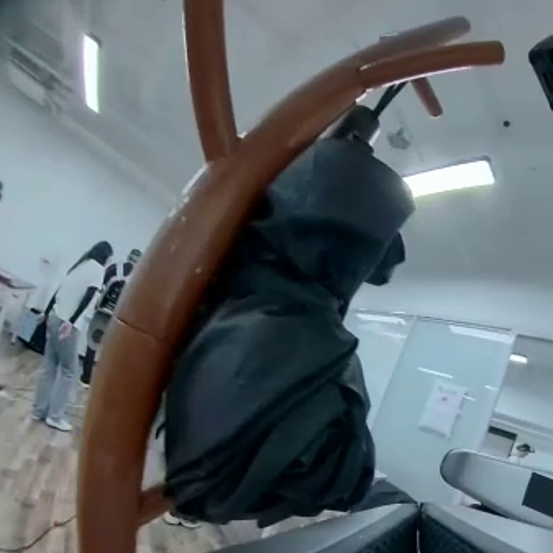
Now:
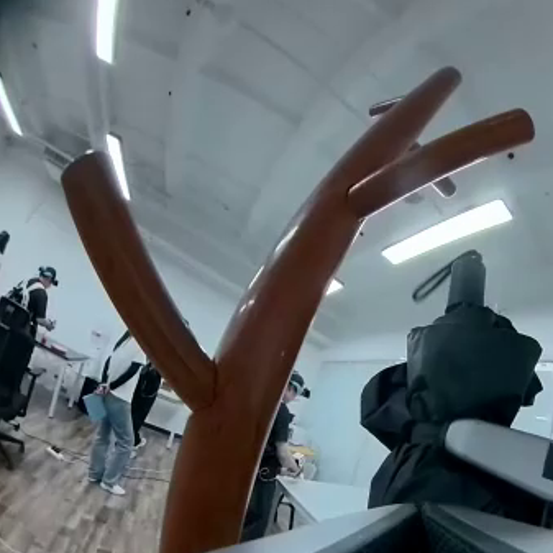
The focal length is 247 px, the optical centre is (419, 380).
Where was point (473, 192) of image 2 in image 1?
[459, 149]
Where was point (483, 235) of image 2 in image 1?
[465, 193]
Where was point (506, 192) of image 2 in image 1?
[492, 156]
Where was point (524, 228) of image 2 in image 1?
[505, 197]
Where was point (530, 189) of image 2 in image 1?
[515, 161]
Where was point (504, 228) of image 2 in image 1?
[486, 191]
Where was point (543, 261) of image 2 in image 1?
[518, 234]
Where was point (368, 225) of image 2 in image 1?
hidden
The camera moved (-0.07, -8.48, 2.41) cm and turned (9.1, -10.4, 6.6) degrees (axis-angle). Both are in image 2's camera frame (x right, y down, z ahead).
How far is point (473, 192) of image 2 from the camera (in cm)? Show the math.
In image 1: (459, 149)
Lens distortion: too large to triangulate
Depth by eye ≈ 232.1 cm
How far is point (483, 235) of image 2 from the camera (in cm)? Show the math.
In image 1: (465, 193)
Lens distortion: too large to triangulate
Depth by eye ≈ 276.5 cm
